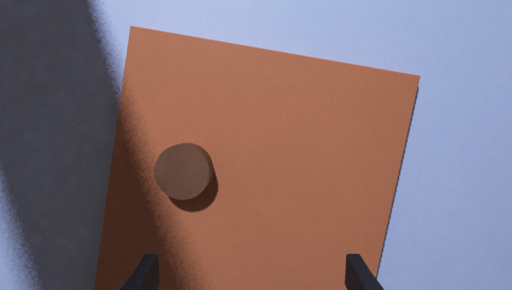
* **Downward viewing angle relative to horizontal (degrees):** 84
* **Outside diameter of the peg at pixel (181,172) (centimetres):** 3
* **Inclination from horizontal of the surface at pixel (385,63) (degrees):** 0
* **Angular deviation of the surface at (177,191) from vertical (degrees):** 90
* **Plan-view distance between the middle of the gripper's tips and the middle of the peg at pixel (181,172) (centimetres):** 5
